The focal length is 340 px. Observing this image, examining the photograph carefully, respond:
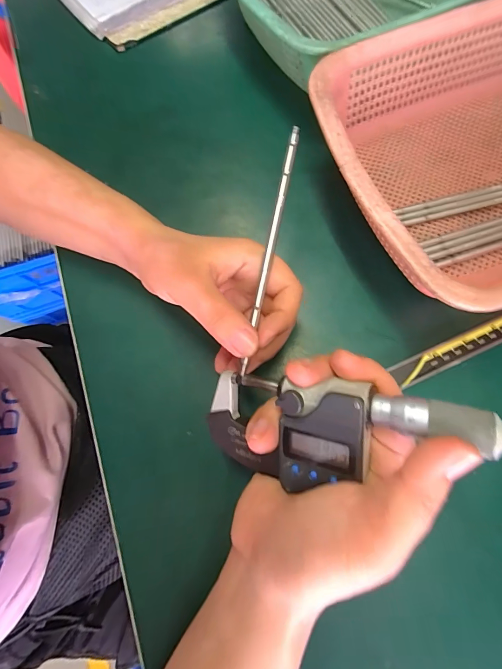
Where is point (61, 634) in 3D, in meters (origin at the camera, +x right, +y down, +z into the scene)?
(-0.164, 0.260, 0.393)

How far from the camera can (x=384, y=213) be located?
0.18m

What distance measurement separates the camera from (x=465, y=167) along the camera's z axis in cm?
25.7

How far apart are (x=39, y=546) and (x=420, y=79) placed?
0.50 metres

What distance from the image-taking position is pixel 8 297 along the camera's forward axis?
0.83 metres

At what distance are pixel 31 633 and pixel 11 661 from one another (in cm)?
3.8

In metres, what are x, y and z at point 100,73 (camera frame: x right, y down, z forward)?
(-0.152, -0.276, 0.323)

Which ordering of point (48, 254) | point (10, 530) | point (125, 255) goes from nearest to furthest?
point (125, 255) → point (10, 530) → point (48, 254)

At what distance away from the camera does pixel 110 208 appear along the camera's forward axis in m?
0.22

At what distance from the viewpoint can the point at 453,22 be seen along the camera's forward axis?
0.666ft

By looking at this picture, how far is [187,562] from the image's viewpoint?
9.82 inches

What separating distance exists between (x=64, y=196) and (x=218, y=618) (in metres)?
0.25

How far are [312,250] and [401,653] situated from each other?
258 mm

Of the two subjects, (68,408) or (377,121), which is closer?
(377,121)

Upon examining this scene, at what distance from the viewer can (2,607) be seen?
32.0 cm

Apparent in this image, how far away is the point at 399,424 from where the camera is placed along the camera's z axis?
148 mm

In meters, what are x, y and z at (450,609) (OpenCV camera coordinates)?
(0.120, 0.152, 0.213)

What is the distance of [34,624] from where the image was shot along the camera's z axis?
1.204ft

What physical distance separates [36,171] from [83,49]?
0.21m

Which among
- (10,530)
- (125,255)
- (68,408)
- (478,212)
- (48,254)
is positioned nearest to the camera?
(125,255)

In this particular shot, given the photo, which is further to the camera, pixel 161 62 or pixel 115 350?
pixel 161 62

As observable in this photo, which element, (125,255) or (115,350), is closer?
(125,255)

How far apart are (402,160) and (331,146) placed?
0.357 feet
